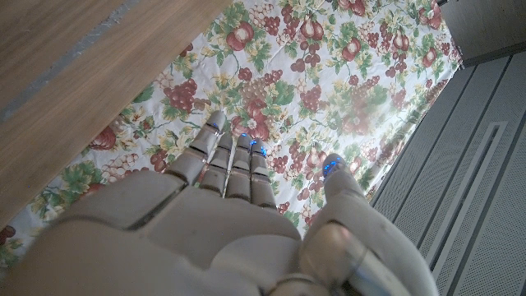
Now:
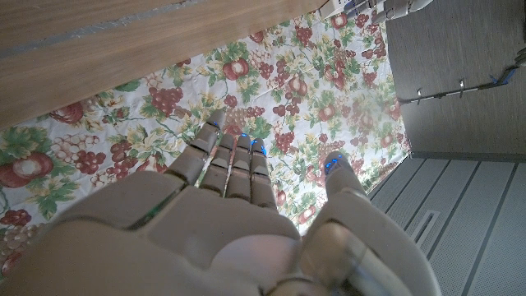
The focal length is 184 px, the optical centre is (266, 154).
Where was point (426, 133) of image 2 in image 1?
[474, 33]
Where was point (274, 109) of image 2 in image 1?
[293, 67]
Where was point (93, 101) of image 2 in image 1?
[119, 121]
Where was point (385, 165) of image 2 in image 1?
[433, 87]
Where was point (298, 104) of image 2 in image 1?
[317, 52]
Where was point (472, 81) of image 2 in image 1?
out of view
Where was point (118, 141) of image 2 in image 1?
[154, 152]
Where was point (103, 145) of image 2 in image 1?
[143, 160]
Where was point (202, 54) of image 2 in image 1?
[202, 33]
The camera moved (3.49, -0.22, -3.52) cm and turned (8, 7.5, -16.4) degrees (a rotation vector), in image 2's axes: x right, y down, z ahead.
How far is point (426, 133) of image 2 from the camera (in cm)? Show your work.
Same point in image 1: (474, 33)
Lens distortion: small, but non-square pixels can throw off triangulation
Depth ≈ 198.2 cm
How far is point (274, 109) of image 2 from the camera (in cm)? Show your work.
Same point in image 1: (293, 67)
Lens distortion: small, but non-square pixels can throw off triangulation
Depth ≈ 69.9 cm
